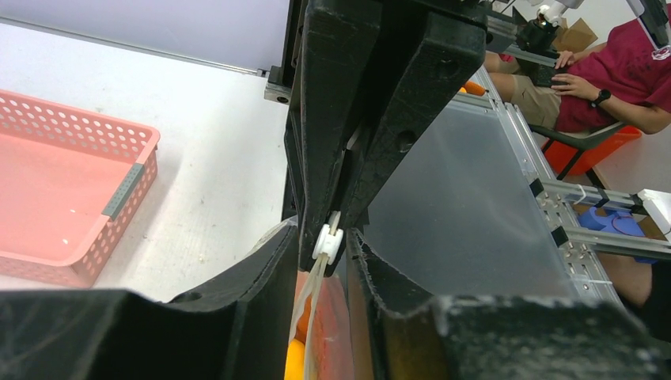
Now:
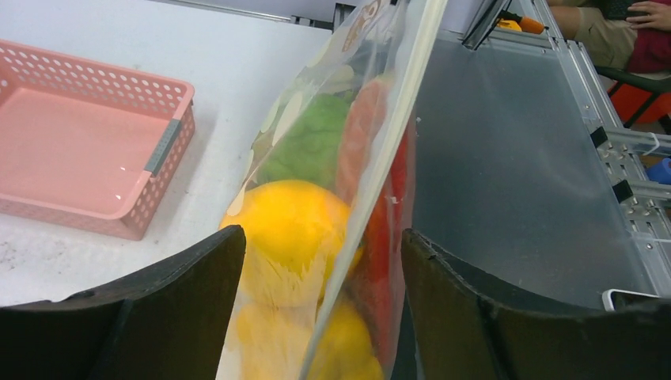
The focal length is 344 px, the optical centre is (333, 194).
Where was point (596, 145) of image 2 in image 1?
[534, 194]
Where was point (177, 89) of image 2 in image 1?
[142, 134]
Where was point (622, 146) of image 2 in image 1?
[556, 196]
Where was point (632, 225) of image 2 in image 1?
[570, 267]
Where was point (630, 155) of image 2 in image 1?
[563, 204]
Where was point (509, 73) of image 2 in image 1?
[458, 128]
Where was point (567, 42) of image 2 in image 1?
[505, 104]
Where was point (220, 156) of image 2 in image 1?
[182, 201]
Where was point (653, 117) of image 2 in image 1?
[581, 170]
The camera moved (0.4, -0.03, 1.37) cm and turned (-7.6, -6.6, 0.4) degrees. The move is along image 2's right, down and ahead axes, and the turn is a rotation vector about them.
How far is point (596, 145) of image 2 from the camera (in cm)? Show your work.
In image 1: (534, 194)
Lens distortion: small
Corrected for the turn = (534, 194) rotated by (7.6, 6.6, -0.4) degrees = (593, 145)
Parallax in x = 593 − 596 = -3 px, too small to triangulate
Depth by eye ≈ 63.7 cm
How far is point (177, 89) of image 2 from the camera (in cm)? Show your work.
In image 1: (142, 134)
Lens distortion: small
Corrected for the turn = (142, 134) rotated by (7.6, 6.6, -0.4) degrees = (185, 91)
Parallax in x = 185 − 177 = 8 px, too small to triangulate
Depth by eye ≈ 46.1 cm
